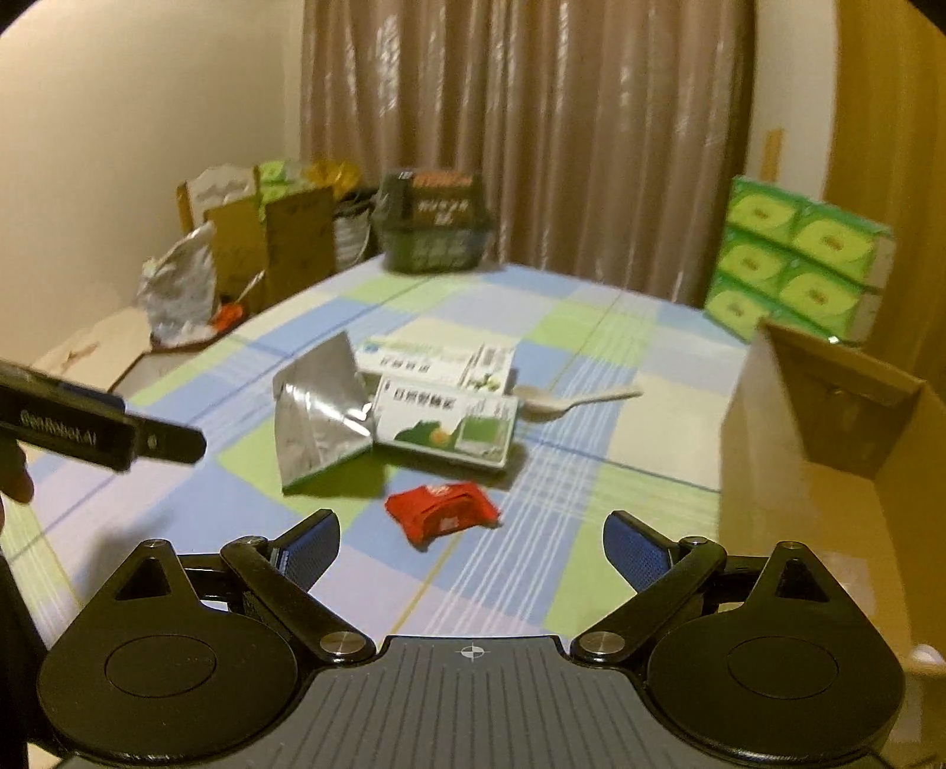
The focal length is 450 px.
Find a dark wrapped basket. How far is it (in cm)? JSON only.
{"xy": [434, 222], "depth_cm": 65.1}
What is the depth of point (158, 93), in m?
1.038
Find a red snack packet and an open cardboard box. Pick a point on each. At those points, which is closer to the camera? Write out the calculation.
Red snack packet: pixel (443, 509), depth ≈ 28.6 cm
Open cardboard box: pixel (828, 449), depth ≈ 33.9 cm
Compare the depths: 28.6 < 33.9
Answer: red snack packet
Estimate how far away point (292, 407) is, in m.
0.325
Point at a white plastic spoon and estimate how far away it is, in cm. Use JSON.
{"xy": [567, 402], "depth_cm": 42.2}
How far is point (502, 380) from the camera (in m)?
0.406
